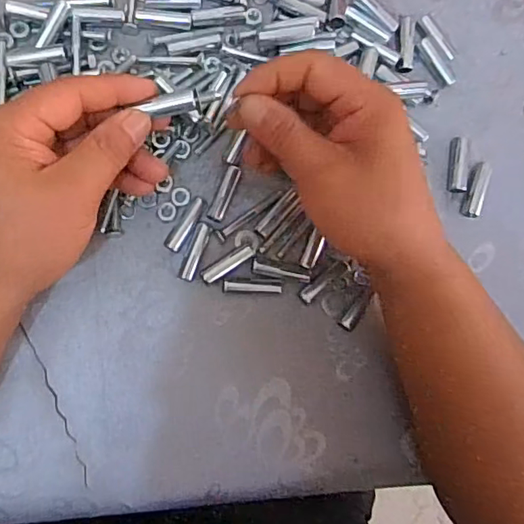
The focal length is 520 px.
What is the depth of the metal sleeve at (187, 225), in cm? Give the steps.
Edges: (203, 199), (169, 250)
True size ~ 4.1 cm
Size in pixels = sqrt((203 - 169)**2 + (250 - 199)**2) = 61 px
Depth = focal length * true size / size in pixels = 520 * 4.1 / 61 = 35.0 cm
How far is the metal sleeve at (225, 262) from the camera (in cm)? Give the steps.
Edges: (203, 281), (252, 246)
True size ~ 4.0 cm
Size in pixels = sqrt((252 - 203)**2 + (281 - 246)**2) = 60 px
Depth = focal length * true size / size in pixels = 520 * 4.0 / 60 = 34.7 cm
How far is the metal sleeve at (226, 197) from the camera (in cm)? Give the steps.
Edges: (236, 165), (213, 222)
True size ~ 4.1 cm
Size in pixels = sqrt((236 - 213)**2 + (222 - 165)**2) = 61 px
Depth = focal length * true size / size in pixels = 520 * 4.1 / 61 = 35.0 cm
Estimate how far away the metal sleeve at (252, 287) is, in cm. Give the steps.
Edges: (221, 286), (282, 286)
True size ~ 4.1 cm
Size in pixels = 282 - 221 = 61 px
Depth = focal length * true size / size in pixels = 520 * 4.1 / 61 = 35.0 cm
